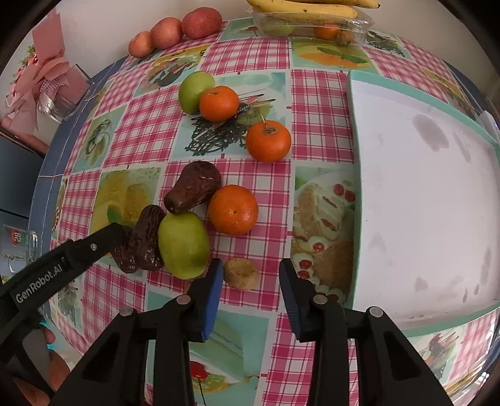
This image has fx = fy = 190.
(1) Do you think the orange near (233, 209) is too wide for the gripper fingers if they open to 2 inches? (Y/N)
Solution: N.
(2) To get to the orange near (233, 209), does the green apple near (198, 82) need to travel up or down in the frame?
Solution: Down.
